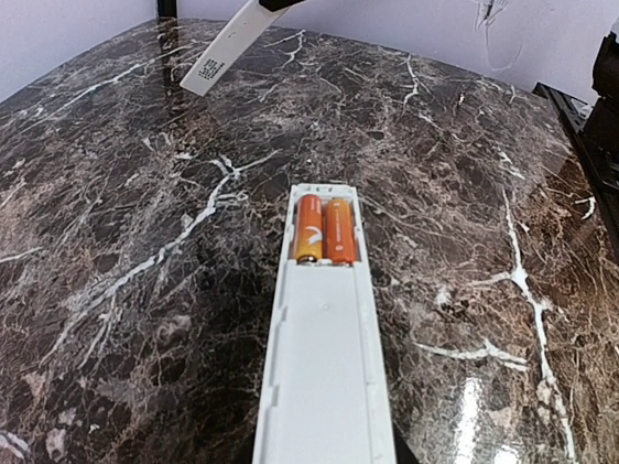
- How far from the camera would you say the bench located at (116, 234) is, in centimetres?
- about 22.5 centimetres
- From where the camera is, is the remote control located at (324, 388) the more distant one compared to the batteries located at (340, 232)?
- no
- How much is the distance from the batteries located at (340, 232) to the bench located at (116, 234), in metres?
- about 0.165 metres
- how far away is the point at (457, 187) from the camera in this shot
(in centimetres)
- about 29.2 centimetres
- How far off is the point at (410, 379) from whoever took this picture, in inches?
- about 6.9 inches
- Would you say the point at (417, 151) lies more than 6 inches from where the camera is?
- yes
